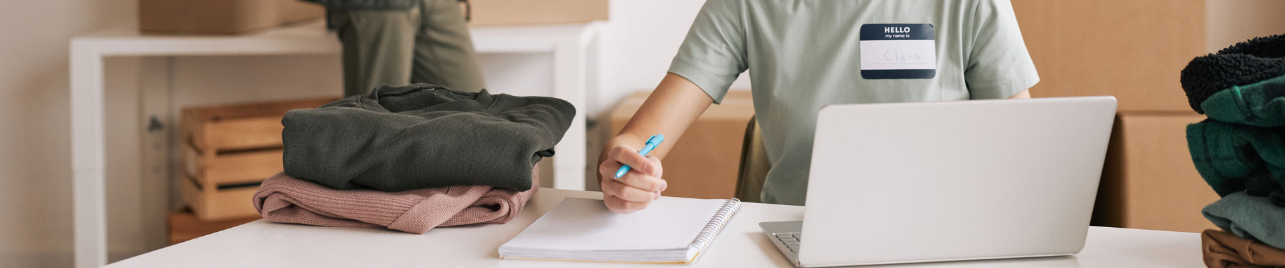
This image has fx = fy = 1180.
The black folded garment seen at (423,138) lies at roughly 1.36 m from the camera.
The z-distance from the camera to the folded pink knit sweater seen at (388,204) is 1.33 m.
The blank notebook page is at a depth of 1.29 m.
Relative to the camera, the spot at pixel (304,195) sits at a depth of 1.36 m.
